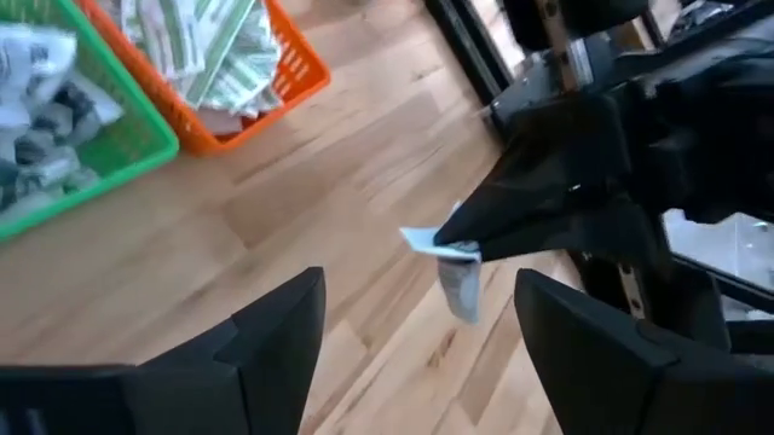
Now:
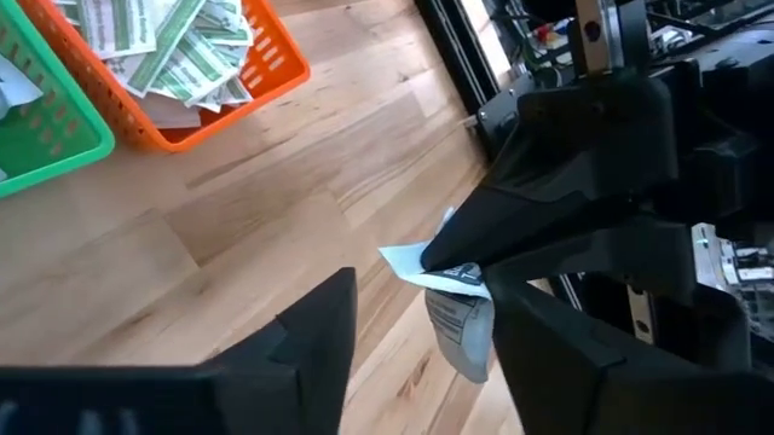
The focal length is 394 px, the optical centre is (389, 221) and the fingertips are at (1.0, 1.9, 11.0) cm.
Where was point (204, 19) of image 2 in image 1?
[242, 40]
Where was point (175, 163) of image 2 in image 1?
[224, 163]
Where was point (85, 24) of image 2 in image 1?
[150, 54]
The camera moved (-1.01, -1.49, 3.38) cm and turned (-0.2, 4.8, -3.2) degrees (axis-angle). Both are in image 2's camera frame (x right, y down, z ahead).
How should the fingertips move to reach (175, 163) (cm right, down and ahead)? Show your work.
In image 1: (224, 163)
Lens distortion: small
Corrected for the turn = (224, 163) rotated by (0.2, -4.8, 3.2) degrees = (187, 149)
Shift in y = 149 - 163 = -14 px
Pixels from centre = 149 - 221 = -72 px
Depth = (focal length * move down - pixels from centre * move ahead) / shift = (394 * (-1.49) - (-72) * 3.38) / (-14) = (-587.06 - (-243.36)) / (-14) = -343.7 / (-14) = 24.6 cm
Right of the camera = (x - centre x) * depth / focal length = (175 - 389) * 24.6 / 394 = -13.4 cm
Down from the camera = (y - centre y) * depth / focal length = (163 - 221) * 24.6 / 394 = -3.6 cm
Offset = (right, down, depth) - fingertips = (-13.4, -3.6, 24.6) - (1.0, 1.9, 11.0) = (-14.4, -5.5, 13.6) cm
Is that point where the fingertips would close? no
